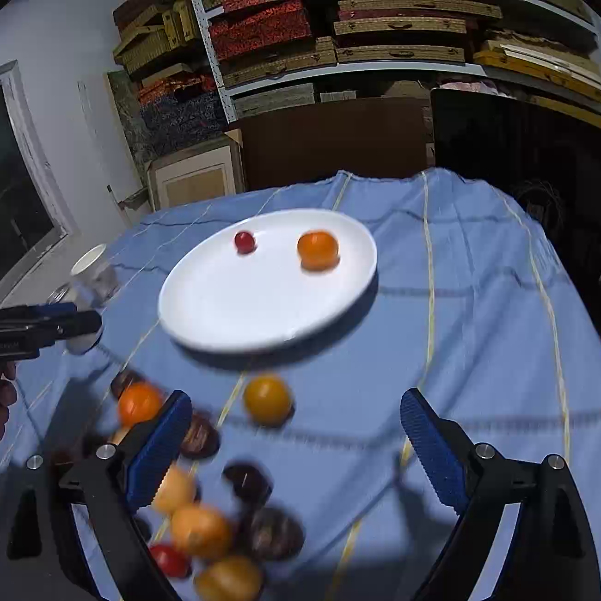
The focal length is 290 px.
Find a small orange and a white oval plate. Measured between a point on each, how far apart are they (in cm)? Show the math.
Small orange: pixel (317, 247), depth ≈ 30.1 cm
White oval plate: pixel (222, 299), depth ≈ 33.0 cm
Offset across the image ≈ 12.3 cm
Depth offset = 33.0 - 30.1 = 2.9 cm
Straight-line distance = sqrt(offset across the image^2 + depth offset^2) = sqrt(12.3^2 + 2.9^2) = 12.6 cm
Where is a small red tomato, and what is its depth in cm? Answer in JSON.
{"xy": [245, 245], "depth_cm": 37.9}
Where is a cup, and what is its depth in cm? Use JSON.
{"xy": [91, 272], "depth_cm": 35.0}
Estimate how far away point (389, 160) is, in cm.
104.2
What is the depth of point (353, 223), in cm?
33.4
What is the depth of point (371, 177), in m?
1.116
